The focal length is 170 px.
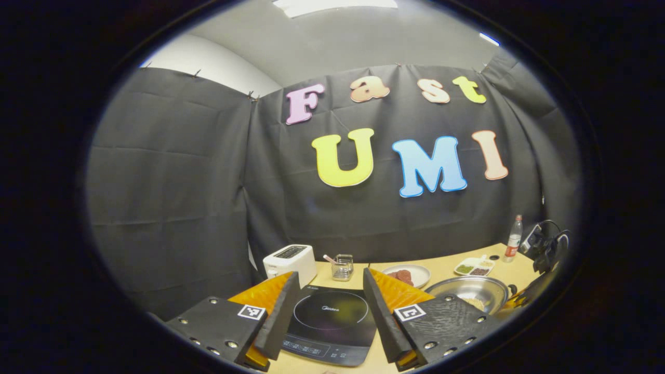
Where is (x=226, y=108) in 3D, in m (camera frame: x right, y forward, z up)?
(-0.814, 0.937, 0.711)

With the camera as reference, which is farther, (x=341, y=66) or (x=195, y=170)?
(x=341, y=66)

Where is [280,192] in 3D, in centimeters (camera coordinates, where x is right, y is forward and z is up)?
(-31.7, 97.8, -2.2)

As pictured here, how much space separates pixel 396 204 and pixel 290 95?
114.5cm

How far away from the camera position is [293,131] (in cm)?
98.8

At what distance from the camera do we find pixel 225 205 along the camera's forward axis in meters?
0.846

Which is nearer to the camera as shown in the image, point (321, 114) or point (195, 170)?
point (195, 170)

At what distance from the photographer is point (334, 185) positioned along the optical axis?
0.877m

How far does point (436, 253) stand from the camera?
0.690 meters

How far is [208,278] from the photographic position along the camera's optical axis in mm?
583

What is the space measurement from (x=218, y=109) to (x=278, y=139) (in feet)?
1.905

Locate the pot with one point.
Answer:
(470, 291)

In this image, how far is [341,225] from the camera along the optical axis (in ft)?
2.821

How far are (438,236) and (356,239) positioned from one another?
44.2 cm

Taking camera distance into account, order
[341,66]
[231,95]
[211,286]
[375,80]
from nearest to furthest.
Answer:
[211,286], [375,80], [231,95], [341,66]

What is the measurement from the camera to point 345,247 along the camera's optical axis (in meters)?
0.846

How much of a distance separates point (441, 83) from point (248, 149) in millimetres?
1494

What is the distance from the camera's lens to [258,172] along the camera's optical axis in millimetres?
1014
